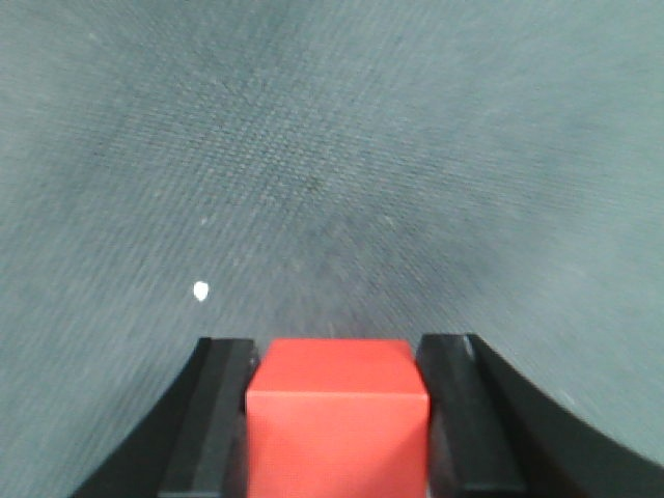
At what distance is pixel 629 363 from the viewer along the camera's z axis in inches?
6.08

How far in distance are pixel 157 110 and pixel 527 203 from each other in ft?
0.354

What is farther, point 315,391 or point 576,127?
point 576,127

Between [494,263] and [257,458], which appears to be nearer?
[257,458]

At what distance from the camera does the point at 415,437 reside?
0.313 feet

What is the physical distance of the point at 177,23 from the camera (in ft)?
0.458

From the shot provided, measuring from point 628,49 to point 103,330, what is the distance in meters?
0.180

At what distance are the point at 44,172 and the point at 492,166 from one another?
12.3 centimetres

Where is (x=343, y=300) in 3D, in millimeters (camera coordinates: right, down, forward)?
(4, 20, 146)

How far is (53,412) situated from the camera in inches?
5.47

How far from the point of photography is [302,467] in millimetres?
96

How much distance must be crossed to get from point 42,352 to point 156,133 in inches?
2.61

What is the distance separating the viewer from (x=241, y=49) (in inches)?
5.57

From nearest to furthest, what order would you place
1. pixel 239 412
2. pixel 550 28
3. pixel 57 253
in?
pixel 239 412 → pixel 57 253 → pixel 550 28

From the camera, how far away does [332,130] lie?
5.68 inches

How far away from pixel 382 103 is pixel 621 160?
84mm

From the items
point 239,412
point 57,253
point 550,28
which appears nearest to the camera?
point 239,412

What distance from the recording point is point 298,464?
96 millimetres

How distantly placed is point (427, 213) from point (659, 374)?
86 mm

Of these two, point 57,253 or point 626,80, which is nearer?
point 57,253

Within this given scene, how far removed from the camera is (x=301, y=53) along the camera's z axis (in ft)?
0.469

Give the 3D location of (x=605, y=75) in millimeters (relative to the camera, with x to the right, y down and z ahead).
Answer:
(88, -51, 167)

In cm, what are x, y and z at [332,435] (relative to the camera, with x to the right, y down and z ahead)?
(0.0, 3.8, 9.5)
